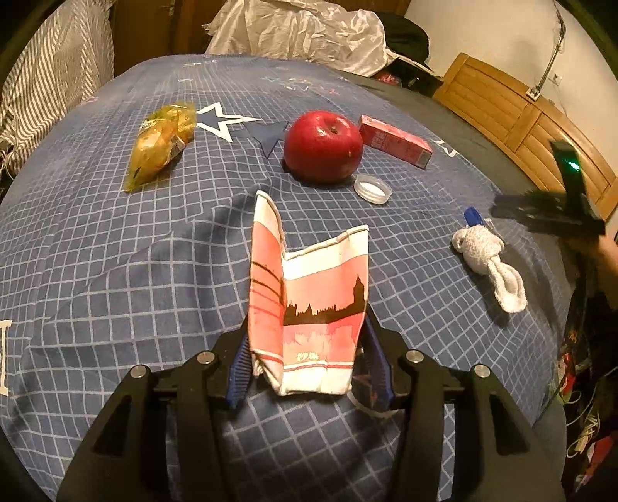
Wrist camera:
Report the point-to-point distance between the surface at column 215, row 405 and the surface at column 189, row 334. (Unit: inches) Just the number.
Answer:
2.0
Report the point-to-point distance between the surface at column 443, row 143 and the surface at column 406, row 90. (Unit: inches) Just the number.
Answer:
35.7
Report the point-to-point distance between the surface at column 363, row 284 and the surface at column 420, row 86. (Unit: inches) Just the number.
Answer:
67.6
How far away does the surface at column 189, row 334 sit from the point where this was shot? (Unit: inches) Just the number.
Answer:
4.0
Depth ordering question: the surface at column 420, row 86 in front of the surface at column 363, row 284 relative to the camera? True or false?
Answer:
false
